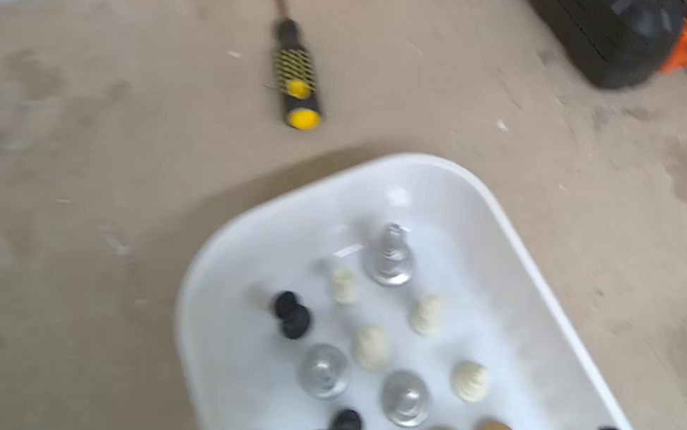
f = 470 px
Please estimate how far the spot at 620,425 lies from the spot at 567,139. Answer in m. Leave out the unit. 0.211
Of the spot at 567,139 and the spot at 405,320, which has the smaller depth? spot at 405,320
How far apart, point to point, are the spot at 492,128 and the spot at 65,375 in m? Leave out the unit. 0.294
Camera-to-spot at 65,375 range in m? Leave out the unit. 0.301
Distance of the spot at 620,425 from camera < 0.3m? Yes
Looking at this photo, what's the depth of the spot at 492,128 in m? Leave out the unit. 0.350
